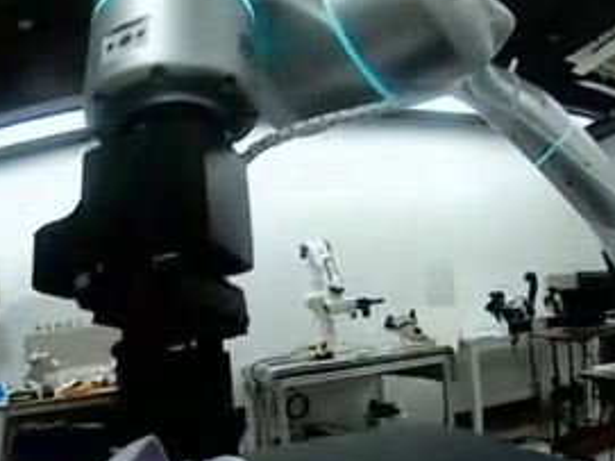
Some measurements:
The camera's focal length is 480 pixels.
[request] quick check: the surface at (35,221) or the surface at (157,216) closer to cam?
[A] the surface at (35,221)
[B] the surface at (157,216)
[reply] [B]
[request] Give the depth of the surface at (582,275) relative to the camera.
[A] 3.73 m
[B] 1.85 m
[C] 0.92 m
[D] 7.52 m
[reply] [A]
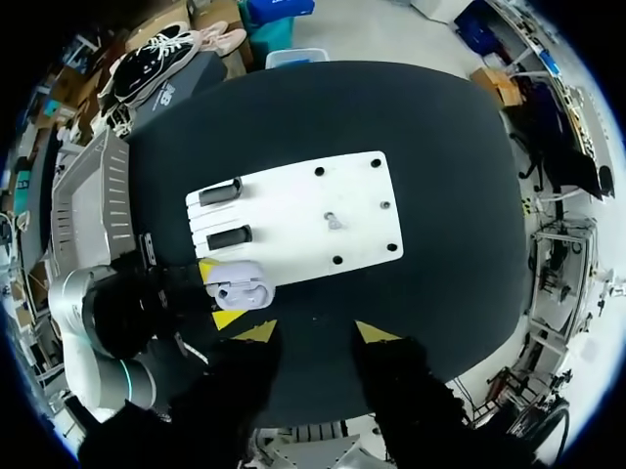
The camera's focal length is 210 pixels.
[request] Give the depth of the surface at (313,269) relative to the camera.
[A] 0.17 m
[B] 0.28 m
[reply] [B]
